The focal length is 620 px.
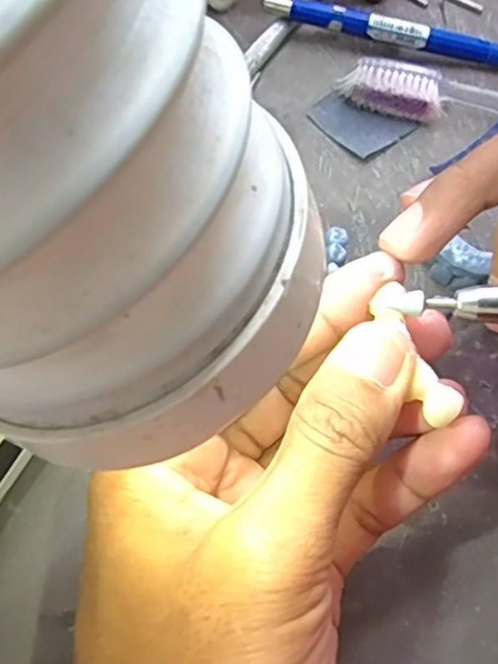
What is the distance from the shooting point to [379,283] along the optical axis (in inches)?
5.90

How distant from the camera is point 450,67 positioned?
0.889 feet

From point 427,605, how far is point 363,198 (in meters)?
0.145

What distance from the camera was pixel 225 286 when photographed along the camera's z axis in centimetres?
7.6

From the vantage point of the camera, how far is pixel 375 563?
7.25 inches

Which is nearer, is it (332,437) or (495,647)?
(332,437)

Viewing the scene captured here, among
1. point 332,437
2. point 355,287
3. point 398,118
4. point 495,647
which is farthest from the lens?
point 398,118

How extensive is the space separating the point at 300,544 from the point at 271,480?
14 millimetres

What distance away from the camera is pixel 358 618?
0.177m

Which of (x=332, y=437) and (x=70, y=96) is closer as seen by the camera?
(x=70, y=96)

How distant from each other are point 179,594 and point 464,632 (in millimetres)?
107

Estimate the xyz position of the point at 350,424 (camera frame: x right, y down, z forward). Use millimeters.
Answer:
(21, 20, 130)

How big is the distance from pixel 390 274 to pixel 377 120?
127 mm

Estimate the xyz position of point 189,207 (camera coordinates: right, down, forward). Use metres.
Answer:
(-0.006, -0.013, 0.065)

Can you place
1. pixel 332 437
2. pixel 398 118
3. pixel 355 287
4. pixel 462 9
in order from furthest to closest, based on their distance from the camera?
pixel 462 9, pixel 398 118, pixel 355 287, pixel 332 437

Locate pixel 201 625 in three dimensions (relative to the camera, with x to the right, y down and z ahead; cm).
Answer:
(-0.8, 5.2, 10.8)

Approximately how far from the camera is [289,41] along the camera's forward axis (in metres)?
0.272

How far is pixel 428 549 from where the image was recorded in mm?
187

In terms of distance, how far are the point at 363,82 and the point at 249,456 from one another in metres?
0.160

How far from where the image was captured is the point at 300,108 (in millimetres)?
259

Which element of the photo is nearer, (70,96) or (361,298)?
(70,96)

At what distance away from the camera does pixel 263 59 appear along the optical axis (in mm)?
262

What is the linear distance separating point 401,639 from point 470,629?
0.068ft
